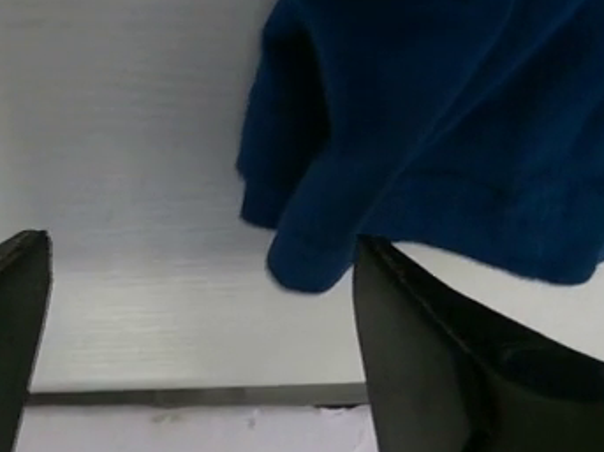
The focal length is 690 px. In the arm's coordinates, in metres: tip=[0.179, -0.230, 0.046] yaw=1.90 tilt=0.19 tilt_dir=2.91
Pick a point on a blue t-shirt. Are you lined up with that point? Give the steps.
Blue t-shirt: at (530, 58)
Spot straight below the gripper: (188, 149)
Gap right in the image ≈ 0.073 m
Gap up in the image ≈ 0.032 m
Image right, in the arm's axes = (cos(yaw), sin(yaw)) = (cos(1.90), sin(1.90)) = (-0.323, 0.946)
Image up, in the arm's axes = (-sin(yaw), cos(yaw)) = (-0.946, -0.323)
Move = gap right × image right + gap up × image up = 0.073 × (-0.323, 0.946) + 0.032 × (-0.946, -0.323) = (-0.054, 0.059) m
New position = tip + move = (0.179, -0.230) + (-0.054, 0.059) = (0.125, -0.171) m
Length of the move = √((-0.054)² + 0.059²) = 0.080 m
Lined up (within 0.02 m)? 0.080 ≥ 0.02, so no
